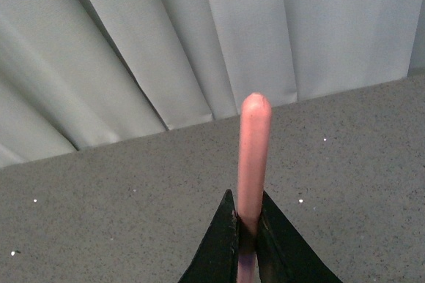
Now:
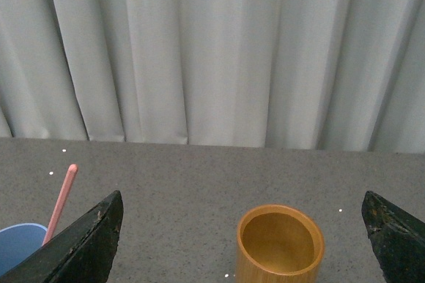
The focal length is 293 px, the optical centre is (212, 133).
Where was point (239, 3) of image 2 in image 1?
out of view
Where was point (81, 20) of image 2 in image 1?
out of view
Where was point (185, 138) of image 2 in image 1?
[294, 94]
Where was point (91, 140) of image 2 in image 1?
[172, 129]
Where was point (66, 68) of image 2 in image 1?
[113, 53]
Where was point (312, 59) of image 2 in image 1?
out of view
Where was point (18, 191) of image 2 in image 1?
[127, 231]
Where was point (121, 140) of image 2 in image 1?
[209, 120]
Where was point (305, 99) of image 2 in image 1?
out of view
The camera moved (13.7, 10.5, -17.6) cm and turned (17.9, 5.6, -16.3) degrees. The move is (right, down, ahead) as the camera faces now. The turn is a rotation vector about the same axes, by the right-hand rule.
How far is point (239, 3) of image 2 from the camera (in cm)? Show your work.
Same point in image 1: out of view, so can't triangulate
Depth ≈ 48.8 cm
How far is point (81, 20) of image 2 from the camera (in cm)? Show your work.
Same point in image 1: out of view, so can't triangulate
Depth ≈ 50.5 cm
